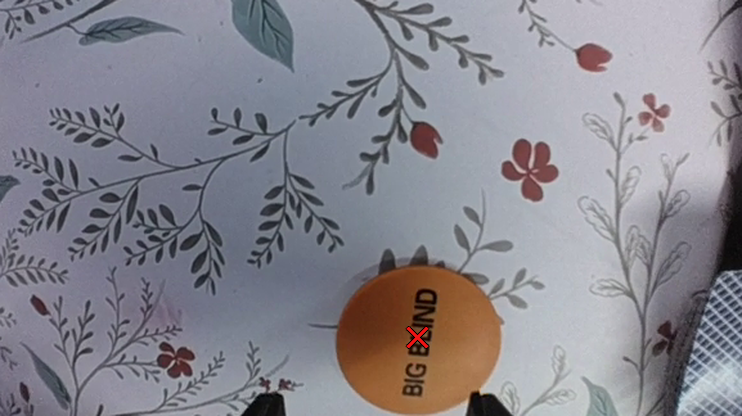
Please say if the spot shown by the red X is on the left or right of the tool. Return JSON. {"estimate": "right"}
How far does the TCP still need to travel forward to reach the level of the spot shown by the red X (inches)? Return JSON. {"estimate_in": 1.1}
